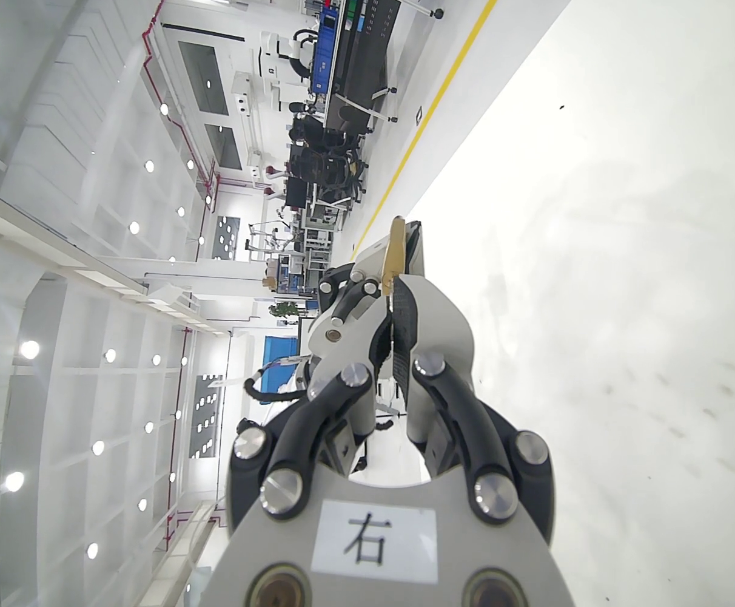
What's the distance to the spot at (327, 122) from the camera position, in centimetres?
323.7 centimetres

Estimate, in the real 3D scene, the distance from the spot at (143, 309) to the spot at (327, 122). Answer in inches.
157.9 inches

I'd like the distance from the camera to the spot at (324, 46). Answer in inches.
95.9 inches

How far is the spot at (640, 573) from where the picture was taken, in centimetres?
18.3 centimetres

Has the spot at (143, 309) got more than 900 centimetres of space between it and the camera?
nope

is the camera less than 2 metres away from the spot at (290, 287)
nope

